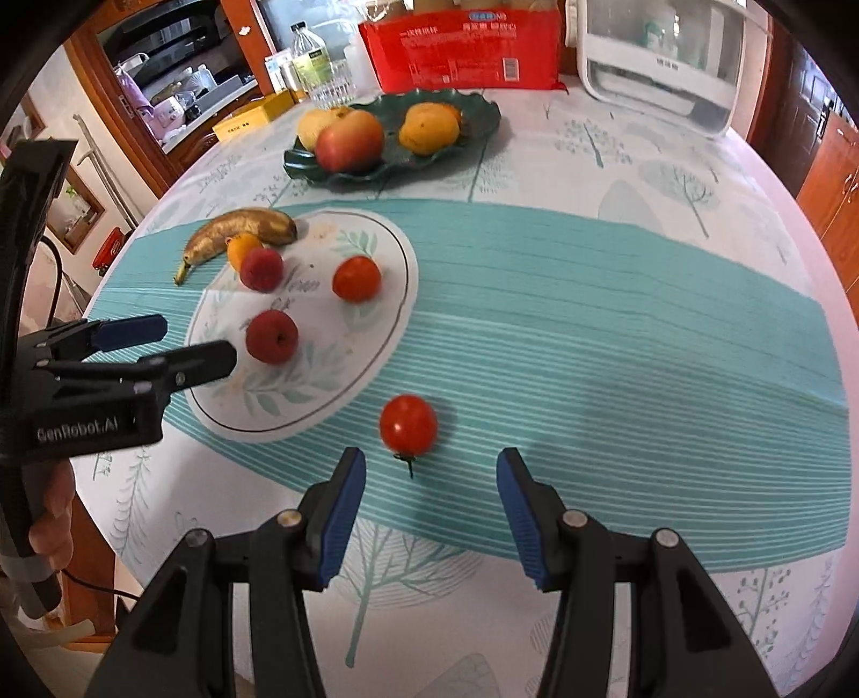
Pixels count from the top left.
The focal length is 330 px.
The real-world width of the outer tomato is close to 2.6 cm.
